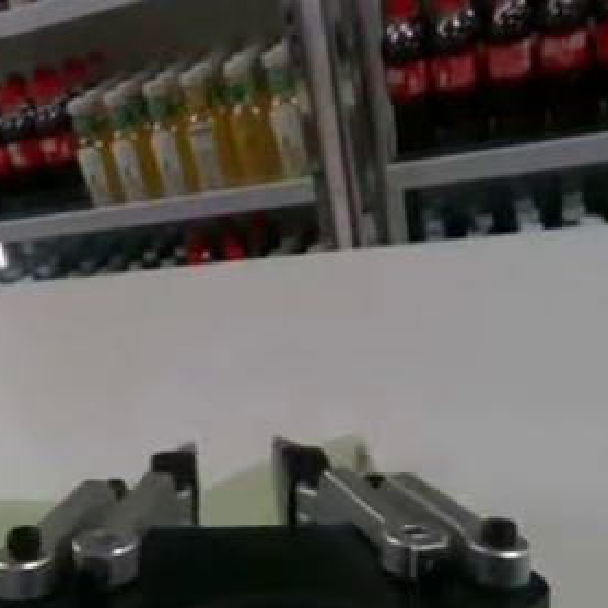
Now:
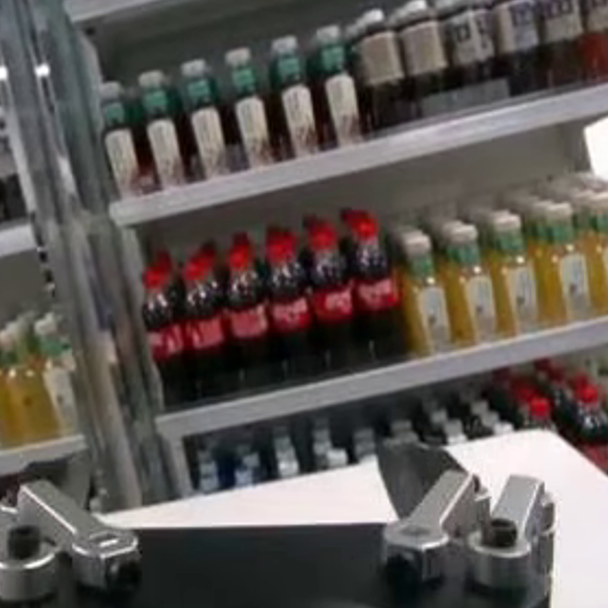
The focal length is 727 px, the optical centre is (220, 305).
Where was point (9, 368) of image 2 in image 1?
[234, 104]
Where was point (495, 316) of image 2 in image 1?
out of view
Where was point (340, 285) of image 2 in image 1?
out of view
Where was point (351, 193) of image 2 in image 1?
out of view
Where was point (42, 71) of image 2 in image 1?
out of view
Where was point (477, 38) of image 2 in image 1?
out of view
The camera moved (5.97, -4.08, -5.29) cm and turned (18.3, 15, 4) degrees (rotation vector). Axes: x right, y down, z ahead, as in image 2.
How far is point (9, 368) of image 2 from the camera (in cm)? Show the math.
Same point in image 1: (234, 104)
Lens distortion: small
With the camera's turn undone = (234, 104) rotated by (-18.3, -15, -4) degrees = (36, 346)
Disparity in x = 36 - 9 = 27 px
Pixels from centre = 36 - 220 = -184 px
Depth = (focal length * move right - pixels from centre * move ahead) / disparity = (727 * 5.97 - (-184) * (-5.29)) / 27 = (4340.19 - 973.36) / 27 = 3366.83 / 27 = 124.7 cm
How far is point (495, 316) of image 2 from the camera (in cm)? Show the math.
Same point in image 1: out of view, so can't triangulate
Depth by eye ~ 115.4 cm
